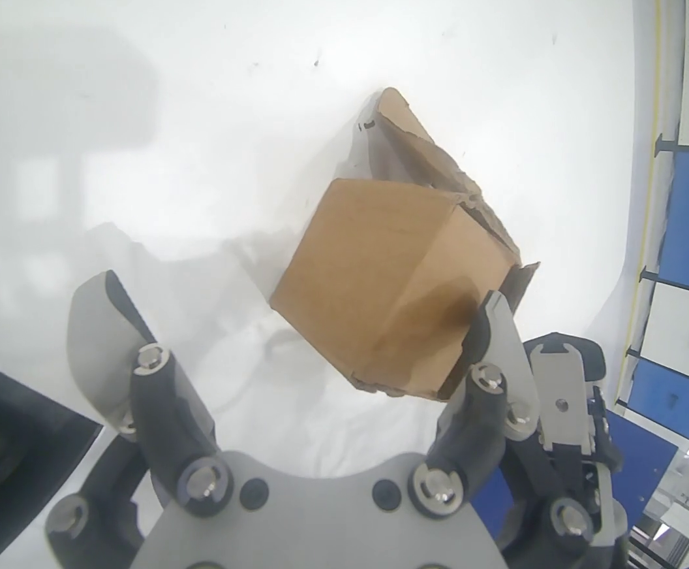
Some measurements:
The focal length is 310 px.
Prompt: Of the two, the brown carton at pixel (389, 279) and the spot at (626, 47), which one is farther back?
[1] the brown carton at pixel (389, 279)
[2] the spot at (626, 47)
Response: [2] the spot at (626, 47)

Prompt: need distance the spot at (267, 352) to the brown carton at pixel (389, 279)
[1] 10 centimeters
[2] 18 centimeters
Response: [1] 10 centimeters

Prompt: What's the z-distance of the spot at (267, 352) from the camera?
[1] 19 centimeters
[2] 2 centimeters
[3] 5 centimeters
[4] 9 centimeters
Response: [1] 19 centimeters

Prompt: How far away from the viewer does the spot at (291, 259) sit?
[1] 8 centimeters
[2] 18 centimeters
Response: [2] 18 centimeters

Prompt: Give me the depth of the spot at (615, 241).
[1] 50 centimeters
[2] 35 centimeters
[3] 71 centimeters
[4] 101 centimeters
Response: [1] 50 centimeters

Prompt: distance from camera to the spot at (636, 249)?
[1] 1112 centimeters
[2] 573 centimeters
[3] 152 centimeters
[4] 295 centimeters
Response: [4] 295 centimeters

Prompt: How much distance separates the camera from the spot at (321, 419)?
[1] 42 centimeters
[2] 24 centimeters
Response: [2] 24 centimeters

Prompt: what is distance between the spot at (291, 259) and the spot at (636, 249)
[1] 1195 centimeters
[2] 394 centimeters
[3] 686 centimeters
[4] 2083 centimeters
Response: [2] 394 centimeters

